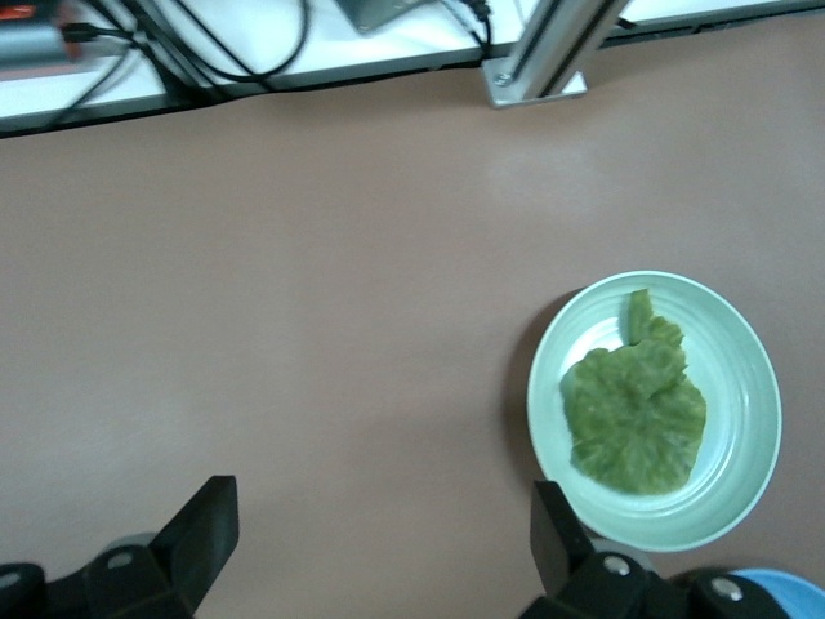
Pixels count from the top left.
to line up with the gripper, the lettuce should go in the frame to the left.
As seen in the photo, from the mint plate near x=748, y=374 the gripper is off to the left.
